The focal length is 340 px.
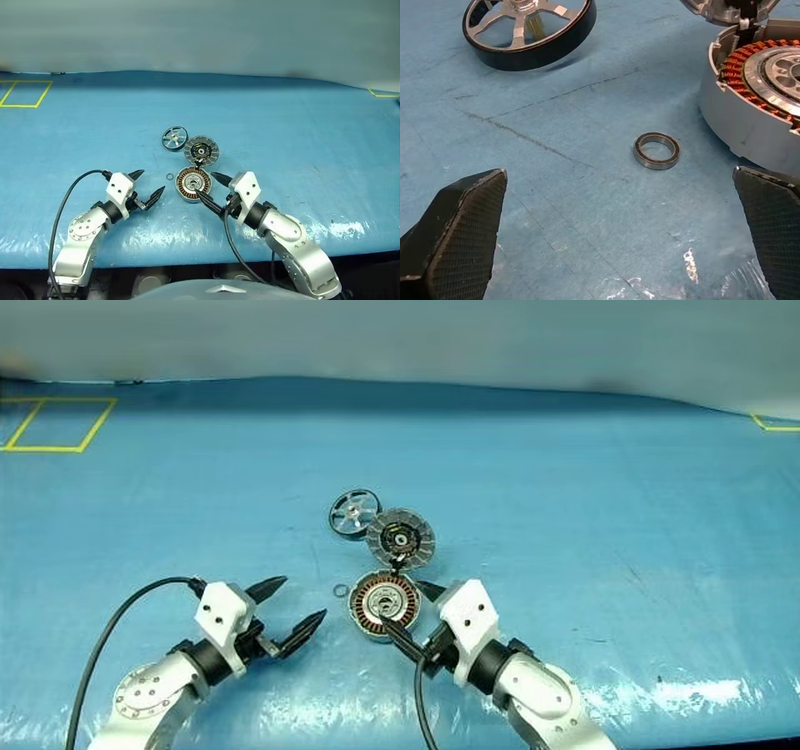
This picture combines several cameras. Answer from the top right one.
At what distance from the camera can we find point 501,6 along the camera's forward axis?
211mm

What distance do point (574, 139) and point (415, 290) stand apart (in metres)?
0.11

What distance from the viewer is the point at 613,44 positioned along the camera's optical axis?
0.22 m

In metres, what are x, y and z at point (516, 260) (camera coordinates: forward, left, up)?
(0.116, 0.029, -0.038)

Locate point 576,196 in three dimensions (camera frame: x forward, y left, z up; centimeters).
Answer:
(13.8, 1.0, -1.9)

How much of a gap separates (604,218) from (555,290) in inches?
1.30

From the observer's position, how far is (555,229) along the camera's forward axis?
12.7 centimetres

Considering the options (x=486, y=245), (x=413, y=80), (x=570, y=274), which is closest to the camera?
(x=486, y=245)

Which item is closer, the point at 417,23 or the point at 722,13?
the point at 722,13

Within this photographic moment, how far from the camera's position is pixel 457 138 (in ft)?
0.53

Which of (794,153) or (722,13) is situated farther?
(722,13)

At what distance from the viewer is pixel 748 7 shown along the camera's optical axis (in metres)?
0.16

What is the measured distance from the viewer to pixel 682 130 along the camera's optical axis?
16.5 cm

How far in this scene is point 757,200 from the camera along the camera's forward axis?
0.291 feet

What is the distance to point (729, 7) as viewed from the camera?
0.16 meters

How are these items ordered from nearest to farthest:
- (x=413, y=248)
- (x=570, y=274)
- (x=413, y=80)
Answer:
1. (x=413, y=248)
2. (x=570, y=274)
3. (x=413, y=80)

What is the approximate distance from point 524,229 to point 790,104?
0.380ft

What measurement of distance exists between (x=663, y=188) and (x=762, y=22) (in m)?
0.11

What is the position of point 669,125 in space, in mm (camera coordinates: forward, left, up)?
(168, -35, 12)

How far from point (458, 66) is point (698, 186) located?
0.16 meters

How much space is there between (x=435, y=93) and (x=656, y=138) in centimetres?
12.6

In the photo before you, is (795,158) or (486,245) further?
(795,158)

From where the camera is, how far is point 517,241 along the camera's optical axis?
0.400 ft
